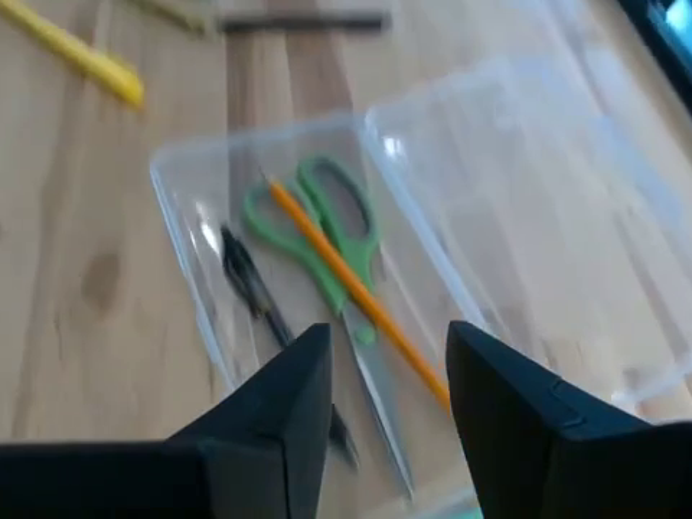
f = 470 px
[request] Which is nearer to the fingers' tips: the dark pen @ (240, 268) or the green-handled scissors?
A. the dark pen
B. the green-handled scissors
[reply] A
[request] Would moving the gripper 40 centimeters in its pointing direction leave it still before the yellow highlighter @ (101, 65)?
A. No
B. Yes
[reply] A
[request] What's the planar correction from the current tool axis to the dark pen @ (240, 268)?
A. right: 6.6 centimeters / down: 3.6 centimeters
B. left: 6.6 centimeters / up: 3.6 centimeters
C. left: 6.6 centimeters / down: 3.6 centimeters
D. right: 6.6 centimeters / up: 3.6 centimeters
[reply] C
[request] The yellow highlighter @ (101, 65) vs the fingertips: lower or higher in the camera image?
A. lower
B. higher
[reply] B
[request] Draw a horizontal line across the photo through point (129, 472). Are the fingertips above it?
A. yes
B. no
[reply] A
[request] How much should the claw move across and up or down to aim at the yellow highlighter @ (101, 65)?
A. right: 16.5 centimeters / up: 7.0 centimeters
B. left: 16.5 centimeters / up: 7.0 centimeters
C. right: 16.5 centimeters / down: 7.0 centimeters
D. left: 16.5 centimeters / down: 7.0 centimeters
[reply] B
